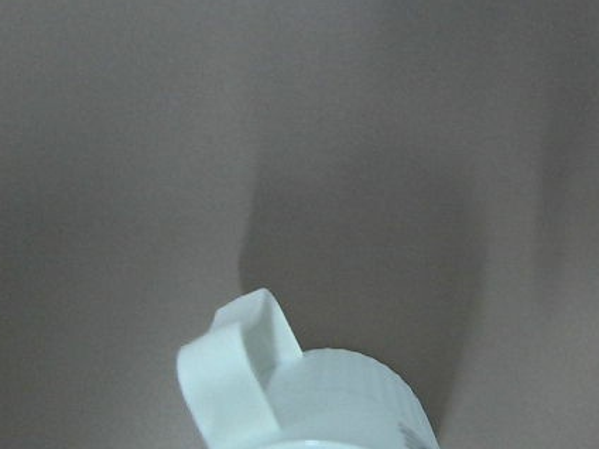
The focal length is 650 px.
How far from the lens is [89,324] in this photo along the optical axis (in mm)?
251

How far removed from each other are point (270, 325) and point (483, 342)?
83 mm

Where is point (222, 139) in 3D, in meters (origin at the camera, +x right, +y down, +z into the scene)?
(-0.028, -0.032, 0.243)

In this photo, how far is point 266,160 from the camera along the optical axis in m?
0.242

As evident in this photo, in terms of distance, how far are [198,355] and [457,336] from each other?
111 millimetres

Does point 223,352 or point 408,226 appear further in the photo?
point 408,226

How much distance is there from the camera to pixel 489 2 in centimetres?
23.2

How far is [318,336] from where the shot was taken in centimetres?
24.5

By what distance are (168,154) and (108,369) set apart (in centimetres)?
8.4

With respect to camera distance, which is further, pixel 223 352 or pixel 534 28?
pixel 534 28

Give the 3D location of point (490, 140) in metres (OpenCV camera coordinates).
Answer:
(0.070, -0.031, 0.235)

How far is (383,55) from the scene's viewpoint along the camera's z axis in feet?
0.775

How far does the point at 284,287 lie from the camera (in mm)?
245

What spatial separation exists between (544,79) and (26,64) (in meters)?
0.191

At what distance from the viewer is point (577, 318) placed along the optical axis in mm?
238

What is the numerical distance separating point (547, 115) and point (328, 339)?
116mm

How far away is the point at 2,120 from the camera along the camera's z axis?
24.8 centimetres

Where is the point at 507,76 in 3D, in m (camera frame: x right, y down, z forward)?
(0.076, -0.054, 0.233)

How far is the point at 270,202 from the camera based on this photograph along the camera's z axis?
0.797 ft

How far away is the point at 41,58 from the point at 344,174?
0.392ft
